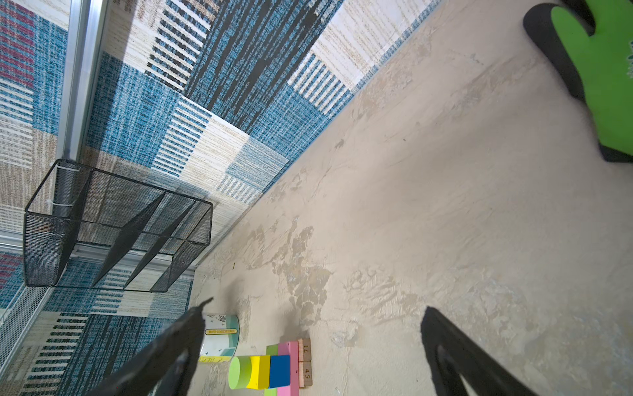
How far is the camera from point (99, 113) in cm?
42.7

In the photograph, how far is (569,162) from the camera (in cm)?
17.6

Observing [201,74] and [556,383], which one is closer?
[556,383]

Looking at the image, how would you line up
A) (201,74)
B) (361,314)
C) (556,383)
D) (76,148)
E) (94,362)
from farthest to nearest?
1. (94,362)
2. (76,148)
3. (201,74)
4. (361,314)
5. (556,383)

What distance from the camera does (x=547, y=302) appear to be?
0.527ft

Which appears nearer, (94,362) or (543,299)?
(543,299)

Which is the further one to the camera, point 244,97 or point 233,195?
point 233,195

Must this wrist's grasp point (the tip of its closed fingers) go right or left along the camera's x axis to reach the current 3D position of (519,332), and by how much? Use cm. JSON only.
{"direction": "right", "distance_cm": 15.5}

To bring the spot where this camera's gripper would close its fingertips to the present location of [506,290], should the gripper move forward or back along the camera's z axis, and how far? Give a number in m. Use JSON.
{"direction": "forward", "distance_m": 0.084}

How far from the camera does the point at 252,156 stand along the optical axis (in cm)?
54.5

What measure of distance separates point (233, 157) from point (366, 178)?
13.72 inches

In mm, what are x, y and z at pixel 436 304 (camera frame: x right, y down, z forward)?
(117, 97, 212)

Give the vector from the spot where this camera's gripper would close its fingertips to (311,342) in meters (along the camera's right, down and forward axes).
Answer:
(-0.001, 0.140, 0.214)

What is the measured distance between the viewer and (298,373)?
0.937ft

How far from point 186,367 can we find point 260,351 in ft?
1.190

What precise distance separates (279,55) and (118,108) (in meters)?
0.322

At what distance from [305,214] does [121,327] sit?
2.344 feet

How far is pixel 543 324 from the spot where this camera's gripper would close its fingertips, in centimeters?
18.1

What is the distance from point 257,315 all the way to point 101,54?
48.2 centimetres

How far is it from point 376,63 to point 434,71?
150mm

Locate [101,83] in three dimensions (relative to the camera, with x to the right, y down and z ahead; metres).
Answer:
(-0.372, -0.184, 0.391)

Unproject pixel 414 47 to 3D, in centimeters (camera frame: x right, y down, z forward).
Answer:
(15.8, -21.6, 34.7)

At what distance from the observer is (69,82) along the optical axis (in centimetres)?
34.7

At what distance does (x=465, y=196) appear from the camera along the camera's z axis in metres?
0.224

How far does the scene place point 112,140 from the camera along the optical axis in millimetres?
471

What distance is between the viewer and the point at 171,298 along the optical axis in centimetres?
80.2

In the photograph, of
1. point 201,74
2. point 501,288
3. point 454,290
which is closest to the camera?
point 501,288
